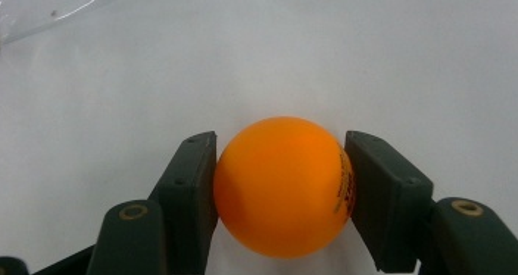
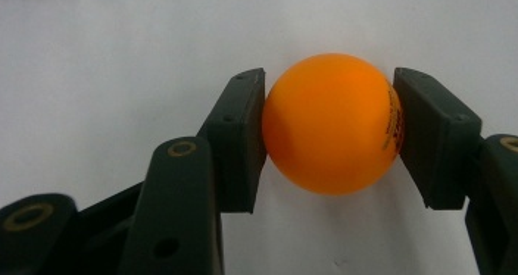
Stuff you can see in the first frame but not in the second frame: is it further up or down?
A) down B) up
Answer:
B) up
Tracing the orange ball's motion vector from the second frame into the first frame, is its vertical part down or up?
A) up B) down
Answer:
B) down
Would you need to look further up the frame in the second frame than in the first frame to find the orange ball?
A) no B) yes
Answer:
B) yes
